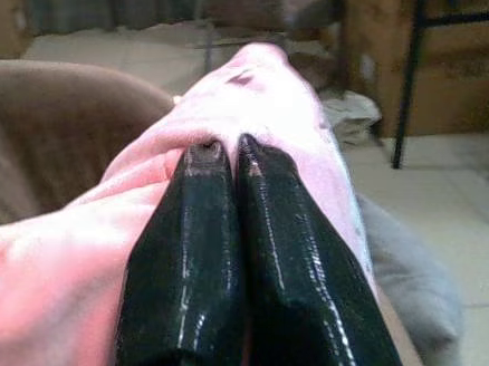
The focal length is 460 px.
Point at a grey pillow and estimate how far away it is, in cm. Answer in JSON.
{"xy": [420, 286], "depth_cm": 63.2}
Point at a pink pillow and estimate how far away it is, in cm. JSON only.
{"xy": [12, 302], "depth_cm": 9.0}
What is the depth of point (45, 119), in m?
0.630
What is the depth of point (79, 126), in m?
0.651
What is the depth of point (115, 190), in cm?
11.3
